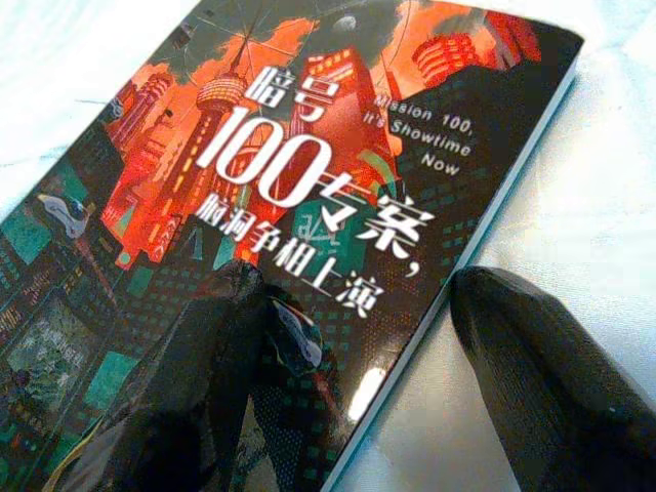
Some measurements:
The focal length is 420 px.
From the viewpoint of this photo, the spot at (622, 287) is 10 cm away.
Of the spot at (176, 296) and the spot at (224, 118), nearest the camera position is the spot at (176, 296).
The spot at (174, 140) is at a depth of 14 cm.
Given the spot at (35, 235) and the spot at (516, 145), the farther one from the lens is the spot at (35, 235).
Looking through the camera, the spot at (310, 355) is about 10 cm away.
As the crow flies, the spot at (622, 287) to the spot at (35, 235) is 18 cm.
Taking depth into account, the spot at (174, 140) and the spot at (176, 296) are 6 cm apart.
